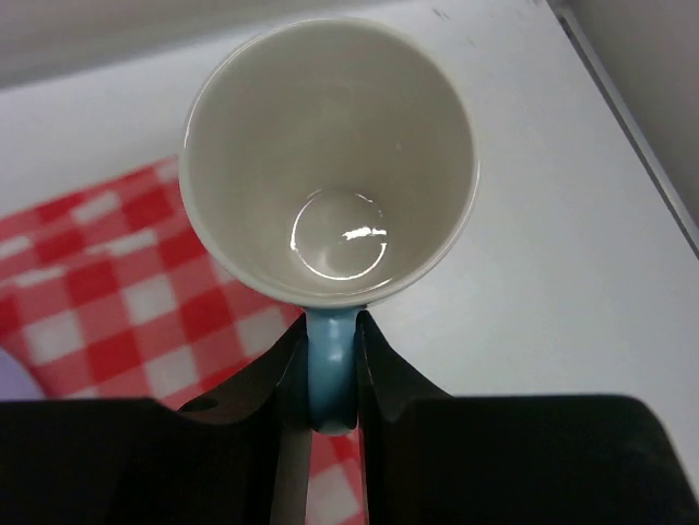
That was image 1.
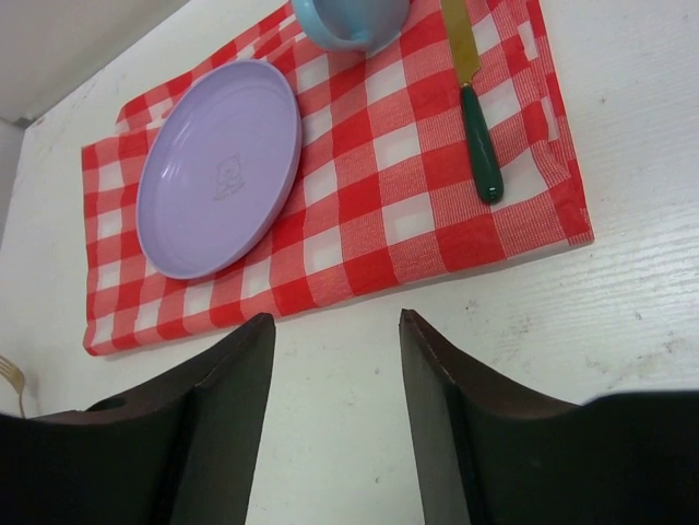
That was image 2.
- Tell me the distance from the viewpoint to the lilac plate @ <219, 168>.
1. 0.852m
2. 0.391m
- 2
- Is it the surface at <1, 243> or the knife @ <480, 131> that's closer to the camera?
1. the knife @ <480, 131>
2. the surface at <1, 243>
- 1
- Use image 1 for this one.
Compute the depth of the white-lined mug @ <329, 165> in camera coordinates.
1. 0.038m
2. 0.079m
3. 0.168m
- 3
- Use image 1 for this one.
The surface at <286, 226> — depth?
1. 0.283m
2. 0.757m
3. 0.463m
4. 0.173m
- 4
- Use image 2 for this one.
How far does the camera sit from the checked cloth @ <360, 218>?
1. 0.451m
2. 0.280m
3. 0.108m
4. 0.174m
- 2
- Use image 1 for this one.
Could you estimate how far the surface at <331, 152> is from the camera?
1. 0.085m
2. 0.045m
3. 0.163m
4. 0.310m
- 3
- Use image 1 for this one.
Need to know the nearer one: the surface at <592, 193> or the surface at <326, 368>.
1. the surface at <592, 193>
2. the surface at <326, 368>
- 2
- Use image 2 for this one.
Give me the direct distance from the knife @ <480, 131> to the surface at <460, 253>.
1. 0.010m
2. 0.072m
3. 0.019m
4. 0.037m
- 2
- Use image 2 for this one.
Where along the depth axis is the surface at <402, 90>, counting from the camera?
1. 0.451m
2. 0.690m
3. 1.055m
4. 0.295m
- 4
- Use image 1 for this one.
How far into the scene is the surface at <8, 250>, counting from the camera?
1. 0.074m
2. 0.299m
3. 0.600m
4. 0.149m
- 2
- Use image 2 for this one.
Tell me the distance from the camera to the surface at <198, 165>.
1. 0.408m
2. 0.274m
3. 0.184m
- 1
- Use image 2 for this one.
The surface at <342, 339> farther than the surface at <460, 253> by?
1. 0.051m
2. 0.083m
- 1
